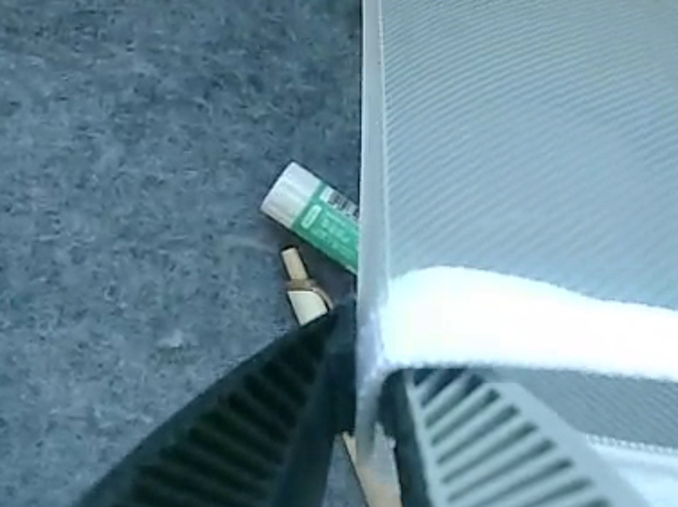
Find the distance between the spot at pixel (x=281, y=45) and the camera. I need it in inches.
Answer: 11.1 in
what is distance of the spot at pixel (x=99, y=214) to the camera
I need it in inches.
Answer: 11.4 in
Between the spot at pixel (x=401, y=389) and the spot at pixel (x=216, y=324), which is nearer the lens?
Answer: the spot at pixel (x=401, y=389)
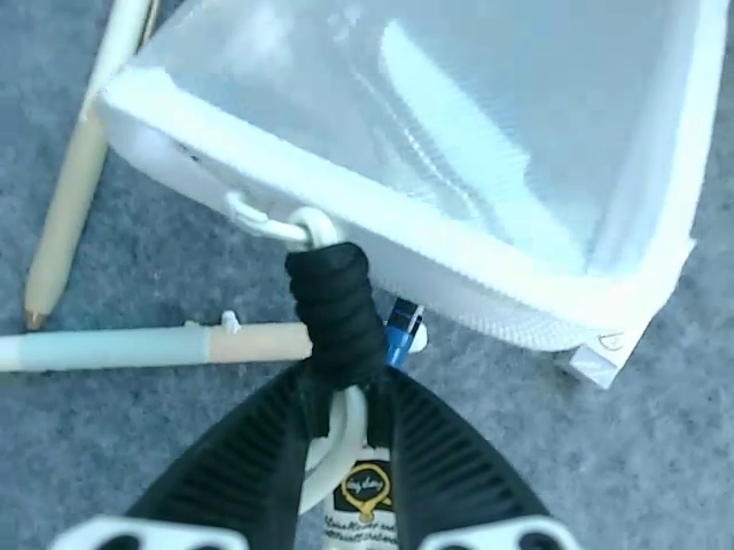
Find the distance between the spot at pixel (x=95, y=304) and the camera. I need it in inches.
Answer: 6.9 in
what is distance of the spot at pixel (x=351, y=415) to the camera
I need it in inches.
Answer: 4.6 in
